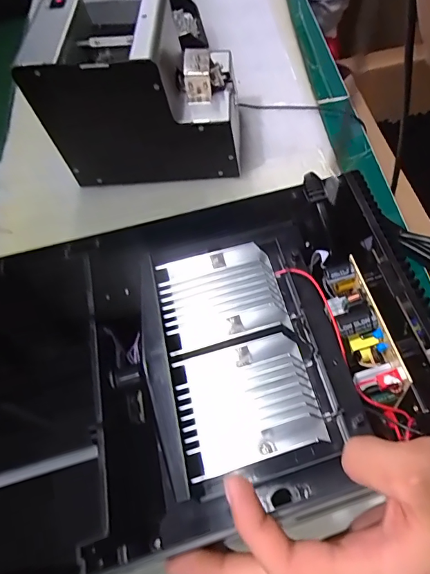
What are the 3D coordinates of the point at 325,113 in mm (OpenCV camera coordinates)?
(149, -221, 528)

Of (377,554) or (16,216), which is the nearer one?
(377,554)

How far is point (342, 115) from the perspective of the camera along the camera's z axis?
0.525 m

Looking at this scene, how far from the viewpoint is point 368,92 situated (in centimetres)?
113.5

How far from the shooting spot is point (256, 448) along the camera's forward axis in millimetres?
234

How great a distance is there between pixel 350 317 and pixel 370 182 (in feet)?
0.871

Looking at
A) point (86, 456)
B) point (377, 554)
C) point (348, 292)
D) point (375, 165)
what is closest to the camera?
point (377, 554)

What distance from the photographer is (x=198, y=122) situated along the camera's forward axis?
17.22 inches

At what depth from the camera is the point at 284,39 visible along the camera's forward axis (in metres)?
0.627

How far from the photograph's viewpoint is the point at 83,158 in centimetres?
48.8

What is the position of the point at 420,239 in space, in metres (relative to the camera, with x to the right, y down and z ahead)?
(0.198, -0.044, 0.369)

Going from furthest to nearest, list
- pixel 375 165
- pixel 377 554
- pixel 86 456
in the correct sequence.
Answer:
pixel 375 165, pixel 86 456, pixel 377 554

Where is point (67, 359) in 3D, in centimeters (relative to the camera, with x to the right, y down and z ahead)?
(-11.5, 6.2, 38.5)

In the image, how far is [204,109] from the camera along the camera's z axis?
444mm

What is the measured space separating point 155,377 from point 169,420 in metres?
0.026

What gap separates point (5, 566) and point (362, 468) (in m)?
0.277

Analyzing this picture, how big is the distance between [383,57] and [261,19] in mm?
648

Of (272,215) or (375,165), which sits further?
(375,165)

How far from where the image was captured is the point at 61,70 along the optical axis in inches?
15.92

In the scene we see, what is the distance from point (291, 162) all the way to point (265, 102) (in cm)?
11.0

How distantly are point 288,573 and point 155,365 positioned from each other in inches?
4.90

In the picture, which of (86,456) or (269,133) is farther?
(269,133)

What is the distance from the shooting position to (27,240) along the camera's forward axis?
0.496 m
